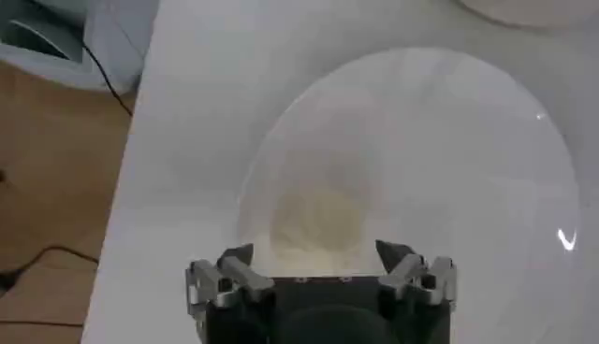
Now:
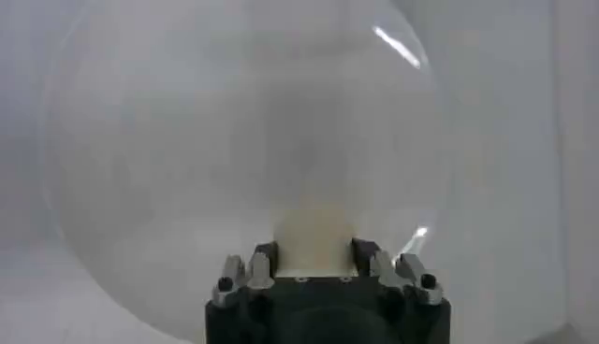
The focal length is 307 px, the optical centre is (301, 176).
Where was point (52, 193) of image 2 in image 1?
[240, 211]
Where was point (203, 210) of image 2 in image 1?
[335, 262]
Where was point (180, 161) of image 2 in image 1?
[335, 216]
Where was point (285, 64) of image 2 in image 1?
[451, 165]
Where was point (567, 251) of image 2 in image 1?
out of view
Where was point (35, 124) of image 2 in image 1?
[242, 146]
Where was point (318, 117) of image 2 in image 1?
[458, 219]
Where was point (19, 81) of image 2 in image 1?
[246, 110]
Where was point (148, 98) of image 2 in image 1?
[334, 157]
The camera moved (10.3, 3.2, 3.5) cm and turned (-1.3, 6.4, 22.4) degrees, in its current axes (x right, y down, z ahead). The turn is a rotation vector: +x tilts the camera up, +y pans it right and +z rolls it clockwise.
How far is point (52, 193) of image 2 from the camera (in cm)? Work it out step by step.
Same point in image 1: (240, 211)
Lens distortion: small
Corrected for the turn = (240, 211) rotated by (1.3, -6.4, -22.4) degrees = (222, 233)
Shift in x = 222 - 52 = 170 px
Pixels from centre = 222 - 301 = -79 px
Depth = (focal length * move right - pixels from centre * move ahead) / shift = (307 * 10.3 - (-79) * 3.5) / 170 = (3162.1 - (-276.5)) / 170 = 3438.6 / 170 = 20.2 cm
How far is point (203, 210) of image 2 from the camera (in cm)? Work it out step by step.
Same point in image 1: (335, 262)
Lens distortion: small
Corrected for the turn = (335, 262) rotated by (1.3, -6.4, -22.4) degrees = (330, 241)
Shift in x = 330 - 203 = 127 px
Pixels from centre = 330 - 301 = 29 px
Depth = (focal length * move right - pixels from centre * move ahead) / shift = (307 * 10.3 - 29 * 3.5) / 127 = (3162.1 - 101.5) / 127 = 3060.6 / 127 = 24.1 cm
